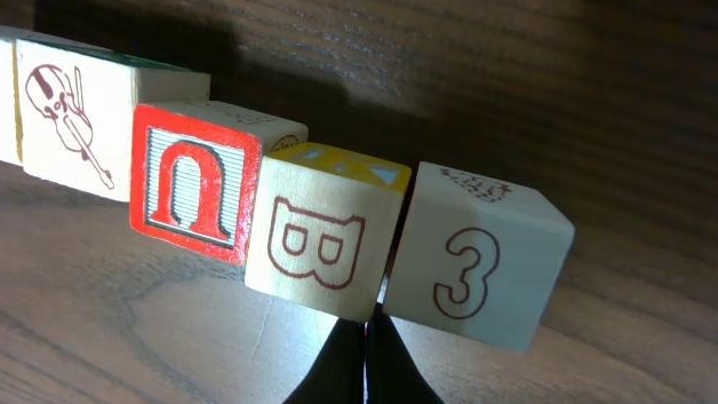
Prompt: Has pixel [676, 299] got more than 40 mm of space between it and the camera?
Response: Yes.

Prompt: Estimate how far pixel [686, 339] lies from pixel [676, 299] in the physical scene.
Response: 12 mm.

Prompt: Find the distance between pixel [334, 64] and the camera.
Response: 95 mm.

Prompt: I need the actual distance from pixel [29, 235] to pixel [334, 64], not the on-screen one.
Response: 126 mm.

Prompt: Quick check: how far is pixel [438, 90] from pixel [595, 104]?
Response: 37 mm.

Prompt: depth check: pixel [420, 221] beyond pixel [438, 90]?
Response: No.

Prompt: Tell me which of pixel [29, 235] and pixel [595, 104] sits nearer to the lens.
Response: Pixel [595, 104].

